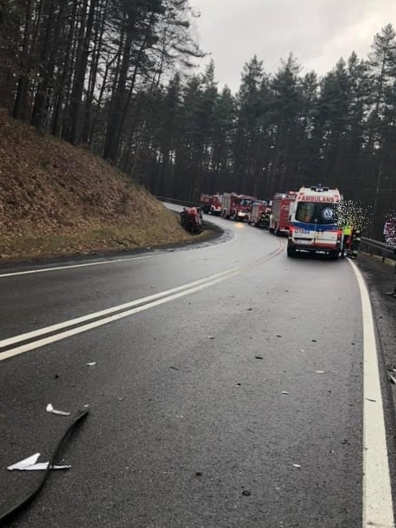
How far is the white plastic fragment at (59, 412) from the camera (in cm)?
396.7
